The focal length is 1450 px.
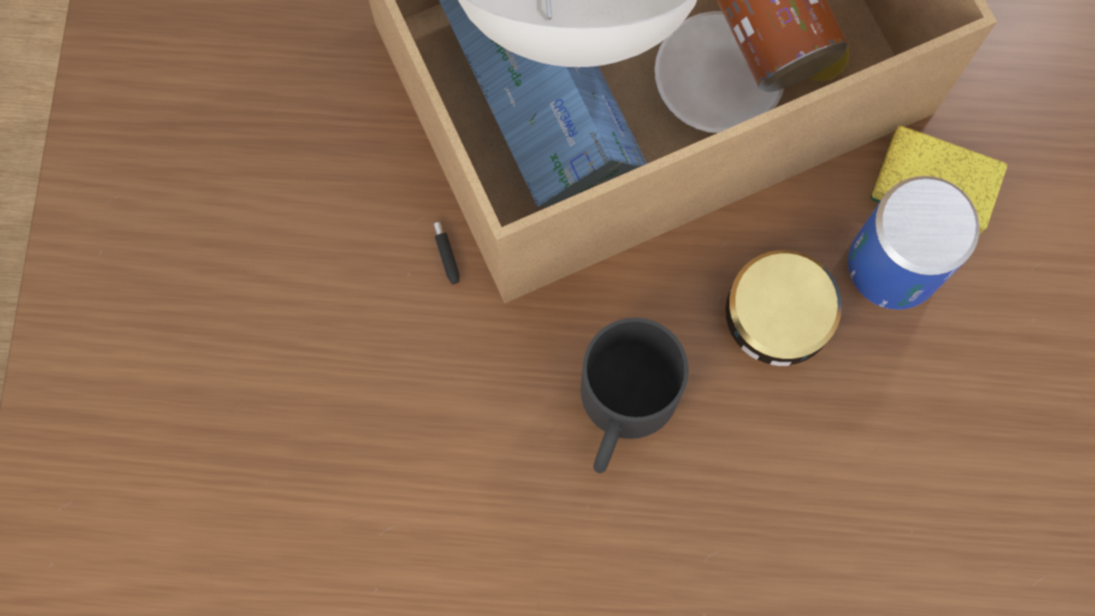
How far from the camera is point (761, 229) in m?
1.146

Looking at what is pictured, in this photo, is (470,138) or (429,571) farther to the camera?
(470,138)

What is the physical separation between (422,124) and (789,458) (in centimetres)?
39.1

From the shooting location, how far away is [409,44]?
1002 mm

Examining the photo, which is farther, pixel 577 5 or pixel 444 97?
pixel 444 97

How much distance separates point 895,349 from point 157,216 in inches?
23.17

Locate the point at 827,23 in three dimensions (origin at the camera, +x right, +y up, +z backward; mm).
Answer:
(208, 212, -1078)

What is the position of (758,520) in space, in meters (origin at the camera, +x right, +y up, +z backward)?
(0.159, -0.160, -1.090)

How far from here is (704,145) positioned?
98.3 cm

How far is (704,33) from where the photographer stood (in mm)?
1171

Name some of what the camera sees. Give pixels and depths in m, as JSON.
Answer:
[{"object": "plug", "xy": [446, 254], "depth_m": 1.131}, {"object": "mug", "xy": [631, 381], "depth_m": 1.112}]

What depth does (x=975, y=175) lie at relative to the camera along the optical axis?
3.702 ft

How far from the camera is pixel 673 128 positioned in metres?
1.164

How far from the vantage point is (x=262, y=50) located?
46.65 inches

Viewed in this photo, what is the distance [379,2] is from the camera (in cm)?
105.7

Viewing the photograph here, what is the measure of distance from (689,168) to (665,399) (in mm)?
194

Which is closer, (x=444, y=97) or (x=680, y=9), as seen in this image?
(x=680, y=9)

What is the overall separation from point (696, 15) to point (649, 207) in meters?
0.195
